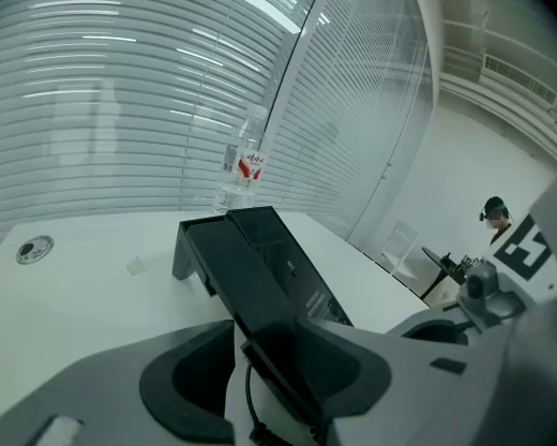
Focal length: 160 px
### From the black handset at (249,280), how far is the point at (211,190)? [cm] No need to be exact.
Between the black handset at (249,280) and the point at (211,190), the distance is 33 centimeters.

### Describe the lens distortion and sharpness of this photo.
wide-angle distortion, slightly soft

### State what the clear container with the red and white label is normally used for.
holding drinking water

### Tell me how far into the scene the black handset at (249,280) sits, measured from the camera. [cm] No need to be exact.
The range from the camera to the black handset at (249,280) is 12 centimeters.

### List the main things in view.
black desk phone, plastic bottle, white table, window blinds, person, gripper

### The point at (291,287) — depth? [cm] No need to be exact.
The estimated depth of the point at (291,287) from the camera is 14 centimeters.

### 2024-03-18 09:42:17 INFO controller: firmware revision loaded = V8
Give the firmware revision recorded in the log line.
V8

